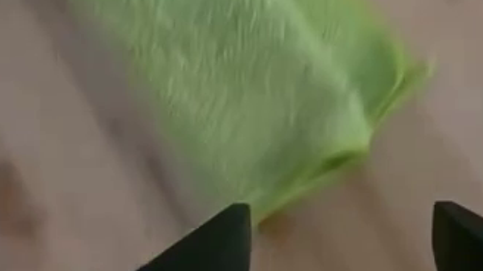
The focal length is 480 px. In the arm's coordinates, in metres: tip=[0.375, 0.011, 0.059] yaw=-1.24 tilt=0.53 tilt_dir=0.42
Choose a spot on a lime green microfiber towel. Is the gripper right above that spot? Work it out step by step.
Lime green microfiber towel: pixel (274, 68)
Where the gripper would land: (337, 224)
Error right in the image ≈ -0.025 m
Error up in the image ≈ 0.059 m
Image right, in the arm's axes = (cos(yaw), sin(yaw)) = (cos(-1.24), sin(-1.24)) = (0.325, -0.946)
Image up, in the arm's axes = (-sin(yaw), cos(yaw)) = (0.946, 0.325)
Move = error right × image right + error up × image up = -0.025 × (0.325, -0.946) + 0.059 × (0.946, 0.325) = (0.048, 0.043) m
Goal = tip + move = (0.375, 0.011) + (0.048, 0.043) = (0.423, 0.054) m
Length of the move = √(0.048² + 0.043²) = 0.064 m
Lined up (within 0.02 m)? 0.064 ≥ 0.02, so no
